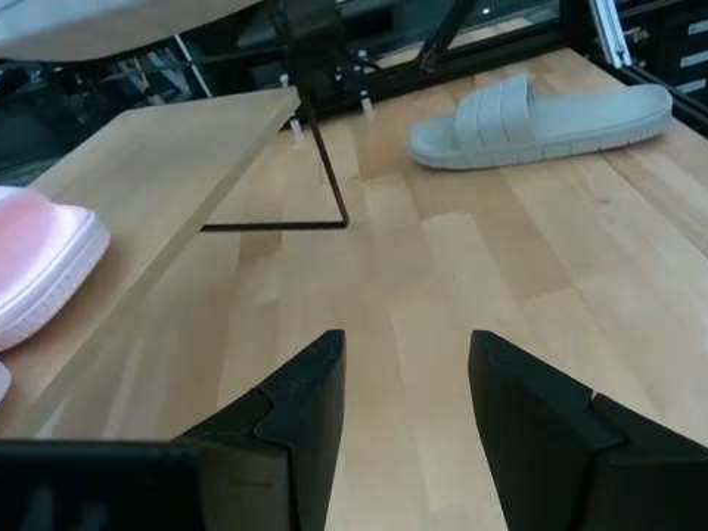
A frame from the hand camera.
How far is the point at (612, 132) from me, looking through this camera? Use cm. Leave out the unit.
44.6
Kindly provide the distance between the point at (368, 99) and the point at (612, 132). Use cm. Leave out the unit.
34.9
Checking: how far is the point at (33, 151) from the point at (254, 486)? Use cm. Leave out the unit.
374.6
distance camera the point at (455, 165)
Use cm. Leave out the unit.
50.0
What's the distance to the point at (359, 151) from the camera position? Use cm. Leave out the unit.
60.2
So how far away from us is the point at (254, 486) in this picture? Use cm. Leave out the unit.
4.6
